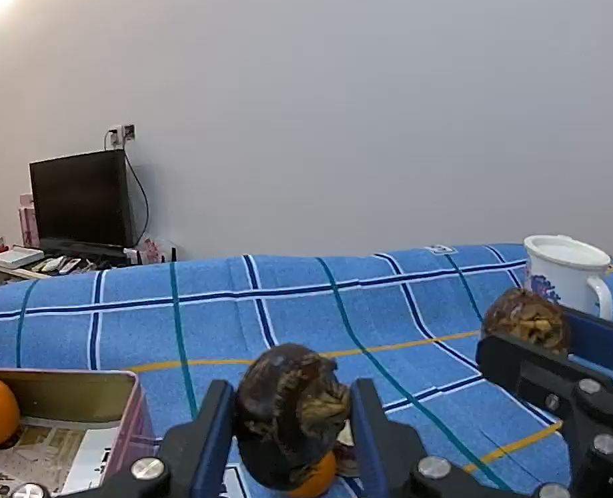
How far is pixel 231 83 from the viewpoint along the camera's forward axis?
147.9 centimetres

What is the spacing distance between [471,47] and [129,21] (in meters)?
1.49

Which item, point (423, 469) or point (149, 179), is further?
point (149, 179)

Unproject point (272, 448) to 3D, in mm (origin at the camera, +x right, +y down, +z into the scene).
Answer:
(-9, 55, 103)

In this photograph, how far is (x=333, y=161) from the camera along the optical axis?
1408 millimetres

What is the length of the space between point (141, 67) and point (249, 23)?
570 millimetres

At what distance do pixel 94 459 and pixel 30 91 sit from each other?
258.6 cm

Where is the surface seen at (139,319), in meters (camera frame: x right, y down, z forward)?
(-0.151, 0.061, 0.343)

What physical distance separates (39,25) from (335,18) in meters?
1.89

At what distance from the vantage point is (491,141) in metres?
1.19

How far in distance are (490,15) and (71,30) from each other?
6.638ft

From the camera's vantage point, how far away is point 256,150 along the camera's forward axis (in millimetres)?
1504

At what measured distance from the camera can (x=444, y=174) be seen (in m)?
1.28

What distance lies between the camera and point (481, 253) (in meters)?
0.48

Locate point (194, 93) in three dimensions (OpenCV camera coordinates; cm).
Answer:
(-45.1, -64.6, 154.7)

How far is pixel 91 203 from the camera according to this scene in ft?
5.61

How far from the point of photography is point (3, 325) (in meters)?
0.30

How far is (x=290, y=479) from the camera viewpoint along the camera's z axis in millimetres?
108

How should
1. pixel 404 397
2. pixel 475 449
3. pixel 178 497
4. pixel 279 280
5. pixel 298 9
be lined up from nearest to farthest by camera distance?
1. pixel 178 497
2. pixel 475 449
3. pixel 404 397
4. pixel 279 280
5. pixel 298 9

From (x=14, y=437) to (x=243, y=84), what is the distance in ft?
4.82

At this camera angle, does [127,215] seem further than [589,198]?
Yes

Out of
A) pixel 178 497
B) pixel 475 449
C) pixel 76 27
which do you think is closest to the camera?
pixel 178 497

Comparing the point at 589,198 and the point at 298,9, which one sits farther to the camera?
the point at 298,9
